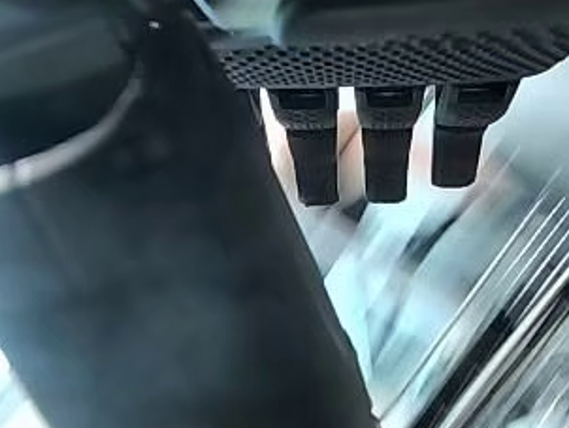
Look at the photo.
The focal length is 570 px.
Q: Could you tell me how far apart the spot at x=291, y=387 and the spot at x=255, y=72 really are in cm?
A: Measured in 3D, the distance from the spot at x=291, y=387 to the spot at x=255, y=72 is 4.8 cm.
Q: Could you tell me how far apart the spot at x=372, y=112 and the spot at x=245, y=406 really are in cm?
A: Measured in 3D, the distance from the spot at x=372, y=112 to the spot at x=245, y=406 is 8.7 cm.
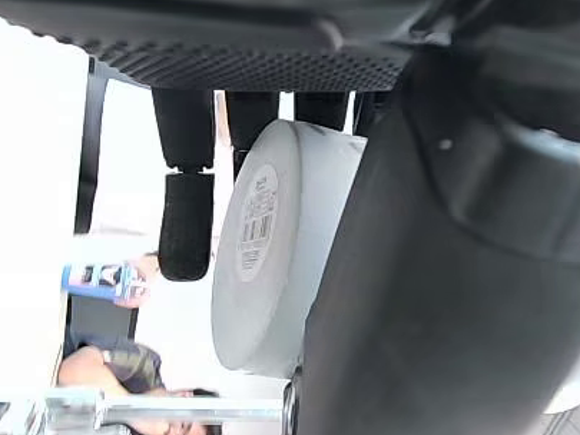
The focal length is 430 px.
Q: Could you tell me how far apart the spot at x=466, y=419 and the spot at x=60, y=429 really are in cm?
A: Measured in 3D, the distance from the spot at x=466, y=419 to the spot at x=60, y=429 is 42.3 cm.
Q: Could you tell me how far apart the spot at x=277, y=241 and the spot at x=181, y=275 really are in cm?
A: Measured in 3D, the distance from the spot at x=277, y=241 to the spot at x=181, y=275 is 6.2 cm.
